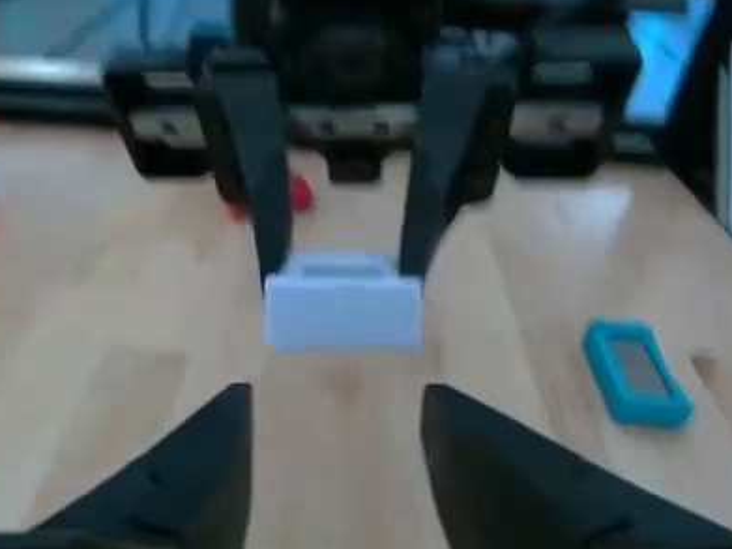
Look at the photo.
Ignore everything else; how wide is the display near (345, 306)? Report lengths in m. roughly 0.034 meters
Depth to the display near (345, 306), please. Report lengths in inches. Its depth is about 5.2 inches.
